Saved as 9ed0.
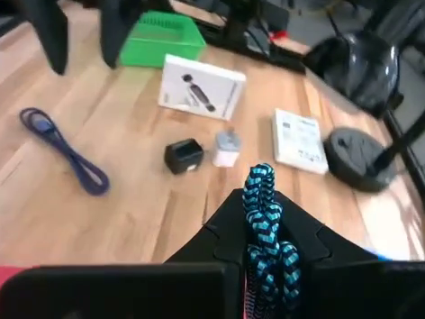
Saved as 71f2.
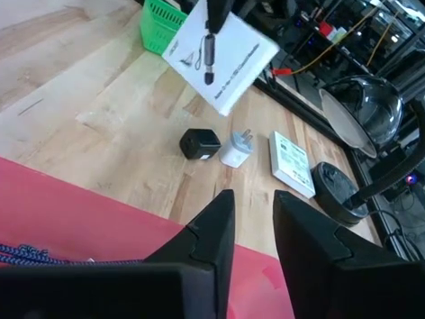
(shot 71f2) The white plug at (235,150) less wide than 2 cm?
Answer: no
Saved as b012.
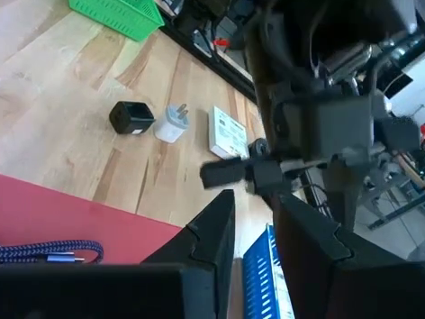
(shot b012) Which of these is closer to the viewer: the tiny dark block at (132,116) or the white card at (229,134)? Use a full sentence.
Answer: Between the tiny dark block at (132,116) and the white card at (229,134), the lens is nearest to the tiny dark block.
